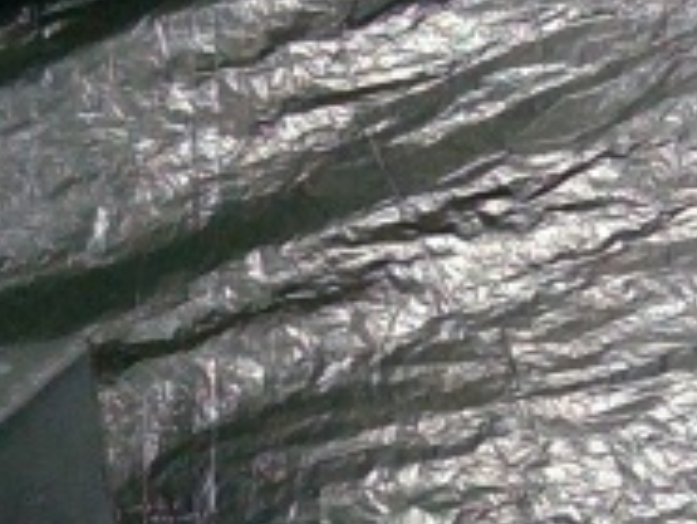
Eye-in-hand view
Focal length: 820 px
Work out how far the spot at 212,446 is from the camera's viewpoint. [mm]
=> The camera is 101 mm from the spot at 212,446.
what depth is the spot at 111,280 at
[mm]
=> The spot at 111,280 sits about 114 mm away.
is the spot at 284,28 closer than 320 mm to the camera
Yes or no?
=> Yes.
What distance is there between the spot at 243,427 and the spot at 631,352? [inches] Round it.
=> The distance is about 2 in.
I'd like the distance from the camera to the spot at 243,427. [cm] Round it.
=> 10 cm or so.
